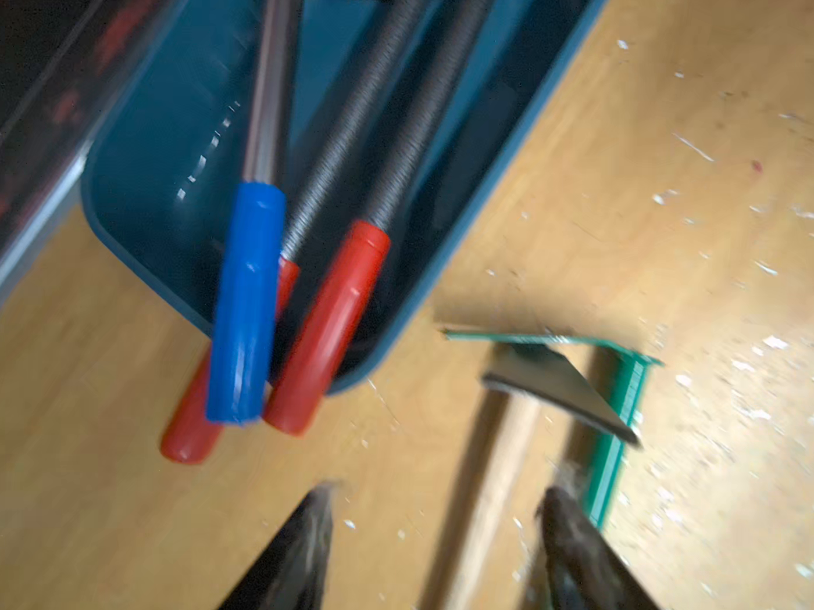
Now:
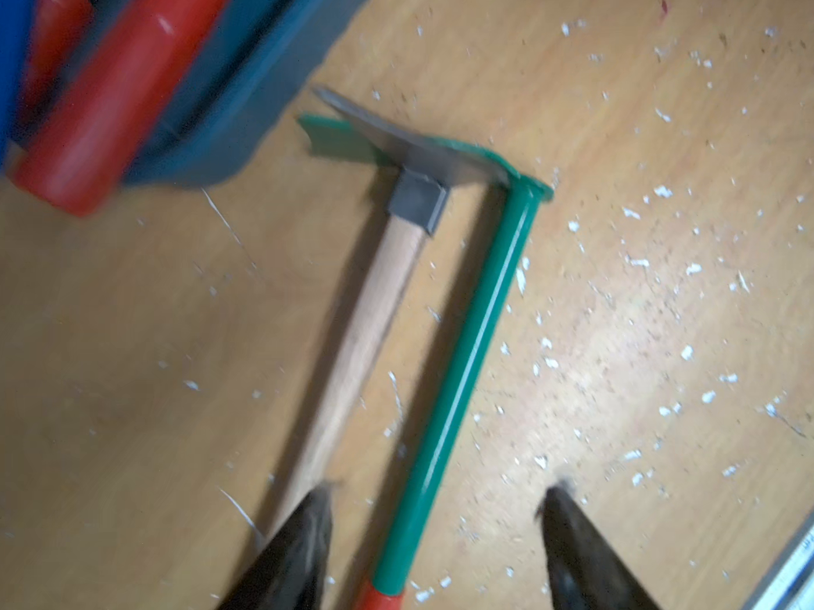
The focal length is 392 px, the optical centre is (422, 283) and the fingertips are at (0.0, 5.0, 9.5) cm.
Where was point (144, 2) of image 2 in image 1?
[338, 275]
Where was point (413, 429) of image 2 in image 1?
[540, 573]
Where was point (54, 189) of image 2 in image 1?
[287, 423]
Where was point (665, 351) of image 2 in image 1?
[797, 507]
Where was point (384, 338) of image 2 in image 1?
[511, 495]
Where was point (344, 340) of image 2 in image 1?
[478, 498]
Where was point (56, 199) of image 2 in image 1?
[287, 429]
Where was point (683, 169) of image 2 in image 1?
[796, 320]
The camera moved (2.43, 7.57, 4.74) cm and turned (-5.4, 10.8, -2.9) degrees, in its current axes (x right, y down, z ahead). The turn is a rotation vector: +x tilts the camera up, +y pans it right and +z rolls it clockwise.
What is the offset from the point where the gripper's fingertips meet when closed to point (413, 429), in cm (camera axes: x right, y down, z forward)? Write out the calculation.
Same point in image 1: (540, 573)
Lens distortion: small, but non-square pixels can throw off triangulation
Estimated depth ~ 24.2 cm
Right of the camera ~ -0.6 cm
Down from the camera ~ 8.4 cm
Offset = (right, down, depth) - fingertips = (-0.6, 8.4, 24.2) - (0.0, 5.0, 9.5) = (-0.6, 3.4, 14.7) cm
Between the fingers? no
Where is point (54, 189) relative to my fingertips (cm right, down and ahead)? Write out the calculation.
Same point in image 1: (287, 423)
Lens distortion: small, but non-square pixels can throw off triangulation
Estimated depth ~ 13.7 cm
Right of the camera ~ -12.9 cm
Down from the camera ~ -3.1 cm
Offset = (right, down, depth) - fingertips = (-12.9, -3.1, 13.7) - (0.0, 5.0, 9.5) = (-12.9, -8.1, 4.2) cm
Between the fingers? no
